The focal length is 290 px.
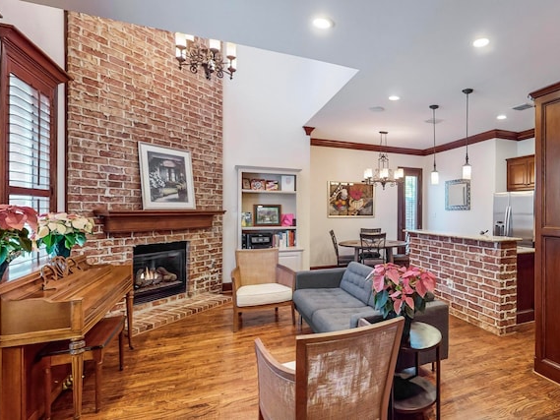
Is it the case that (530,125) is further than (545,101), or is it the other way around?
(530,125)

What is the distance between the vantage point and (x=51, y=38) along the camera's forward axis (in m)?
2.87

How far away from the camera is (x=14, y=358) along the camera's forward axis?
1.70m

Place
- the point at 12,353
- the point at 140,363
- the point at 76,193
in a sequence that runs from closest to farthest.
the point at 12,353
the point at 140,363
the point at 76,193

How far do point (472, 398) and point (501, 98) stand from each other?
3.66 metres

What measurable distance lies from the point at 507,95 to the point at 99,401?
5.27m

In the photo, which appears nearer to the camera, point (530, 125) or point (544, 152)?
point (544, 152)

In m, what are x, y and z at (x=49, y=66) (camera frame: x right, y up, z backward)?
(-2.05, 1.28, -2.67)

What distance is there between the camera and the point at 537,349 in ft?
7.91

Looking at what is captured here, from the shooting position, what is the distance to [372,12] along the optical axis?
6.98ft

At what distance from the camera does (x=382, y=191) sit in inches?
266

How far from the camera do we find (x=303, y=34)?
96.7 inches

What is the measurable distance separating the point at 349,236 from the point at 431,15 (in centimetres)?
482

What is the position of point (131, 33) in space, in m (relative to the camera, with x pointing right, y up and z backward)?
(-1.83, 2.17, -3.67)

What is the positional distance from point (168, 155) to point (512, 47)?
3896 mm

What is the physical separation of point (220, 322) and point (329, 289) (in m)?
1.38

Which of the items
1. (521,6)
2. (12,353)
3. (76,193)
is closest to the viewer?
(12,353)

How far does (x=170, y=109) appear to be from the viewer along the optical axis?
4.07m

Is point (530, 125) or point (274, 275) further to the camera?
point (530, 125)

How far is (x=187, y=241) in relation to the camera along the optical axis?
427cm

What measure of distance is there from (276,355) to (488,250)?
2578 millimetres

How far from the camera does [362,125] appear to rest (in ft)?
17.0

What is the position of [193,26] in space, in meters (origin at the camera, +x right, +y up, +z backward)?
(-0.69, 1.47, -2.37)
